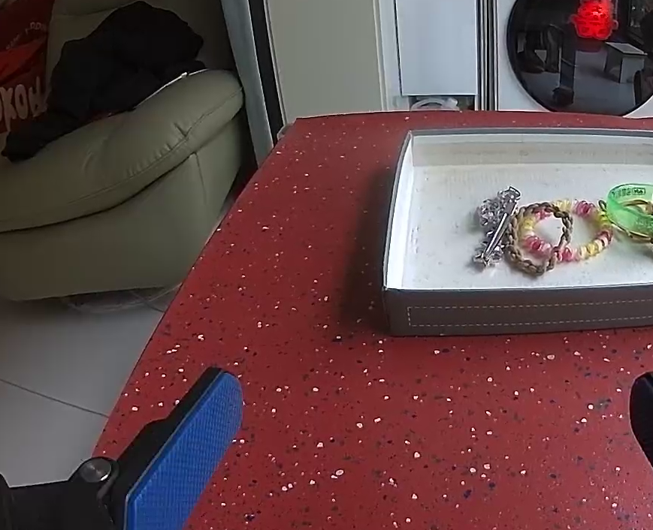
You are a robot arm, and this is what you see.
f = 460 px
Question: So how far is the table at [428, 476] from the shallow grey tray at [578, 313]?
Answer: 0.120 meters or so.

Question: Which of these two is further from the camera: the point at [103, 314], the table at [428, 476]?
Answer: I'd go with the point at [103, 314].

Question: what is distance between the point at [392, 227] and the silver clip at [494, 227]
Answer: About 0.078 meters apart.

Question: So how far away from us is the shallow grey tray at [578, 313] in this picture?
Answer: 0.225 meters, roughly.

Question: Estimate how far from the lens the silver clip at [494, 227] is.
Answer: Roughly 0.310 meters.

